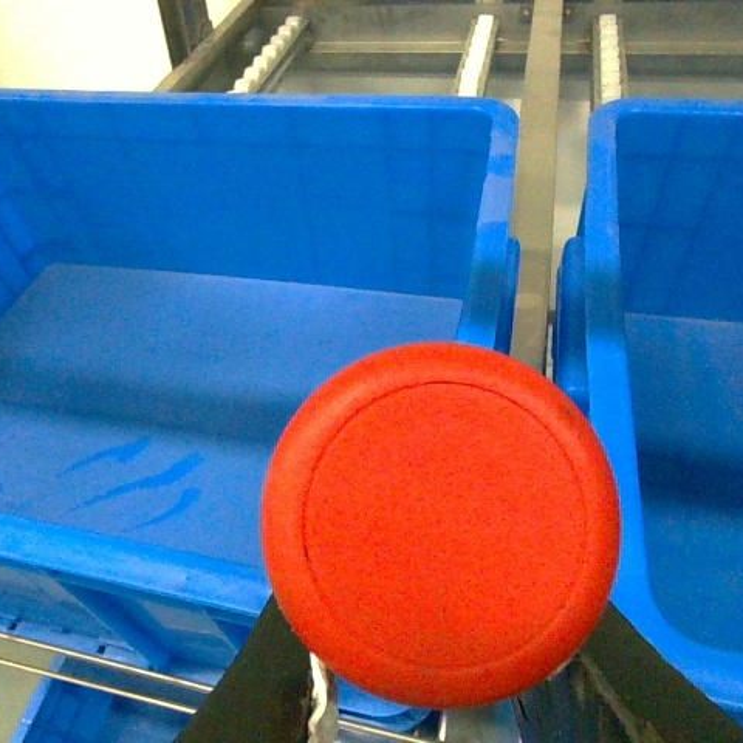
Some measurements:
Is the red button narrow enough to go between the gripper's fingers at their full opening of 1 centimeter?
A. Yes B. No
B
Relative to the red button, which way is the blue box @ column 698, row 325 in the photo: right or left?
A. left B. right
B
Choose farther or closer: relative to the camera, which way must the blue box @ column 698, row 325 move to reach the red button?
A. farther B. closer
B
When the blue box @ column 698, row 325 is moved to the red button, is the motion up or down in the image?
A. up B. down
B
